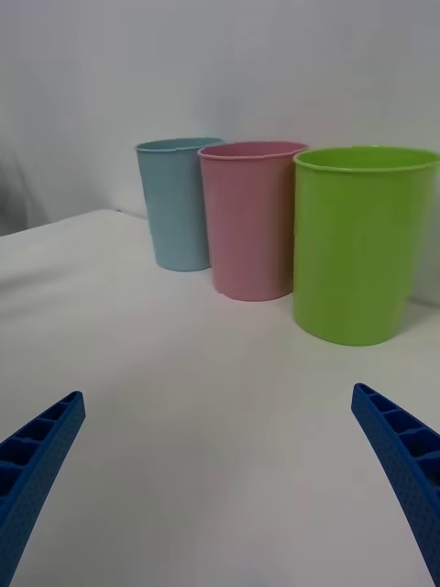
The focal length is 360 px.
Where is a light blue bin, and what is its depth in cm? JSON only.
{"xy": [179, 206], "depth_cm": 62.1}
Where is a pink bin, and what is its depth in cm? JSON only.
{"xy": [250, 225], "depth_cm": 50.9}
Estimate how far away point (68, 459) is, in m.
0.342
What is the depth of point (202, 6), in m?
0.595
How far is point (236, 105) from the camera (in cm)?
62.7
